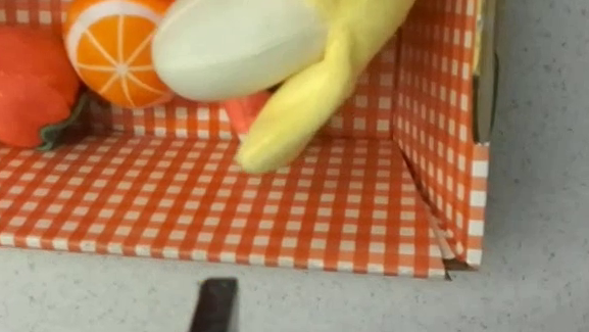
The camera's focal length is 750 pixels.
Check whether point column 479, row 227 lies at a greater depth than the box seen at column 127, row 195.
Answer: No
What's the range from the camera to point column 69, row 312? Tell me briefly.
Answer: I'd say 15.5 in.
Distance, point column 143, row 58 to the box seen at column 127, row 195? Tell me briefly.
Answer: I'd say 2.2 in.
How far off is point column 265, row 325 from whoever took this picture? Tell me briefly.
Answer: It's 15.1 in away.
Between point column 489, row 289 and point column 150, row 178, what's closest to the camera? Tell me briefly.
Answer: Point column 150, row 178 is closer.
